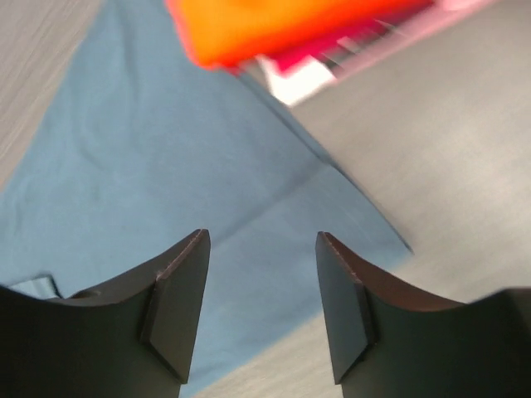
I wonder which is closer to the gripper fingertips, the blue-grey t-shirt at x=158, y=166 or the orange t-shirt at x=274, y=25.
the orange t-shirt
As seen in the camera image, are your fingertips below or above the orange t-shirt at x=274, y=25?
below
